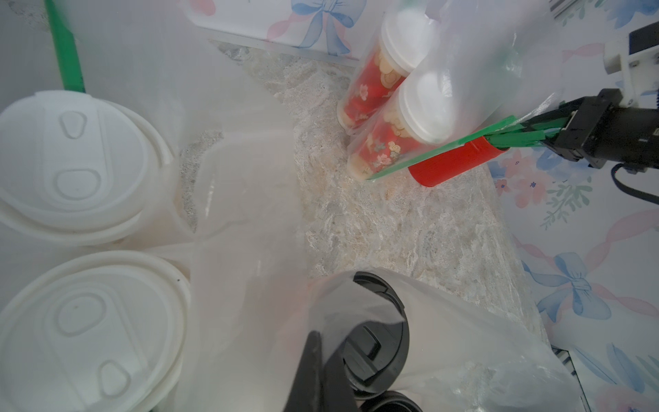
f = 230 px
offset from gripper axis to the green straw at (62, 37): left: 149 mm; up: 111 mm
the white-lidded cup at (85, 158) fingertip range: 165 mm
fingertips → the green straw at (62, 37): 209 mm
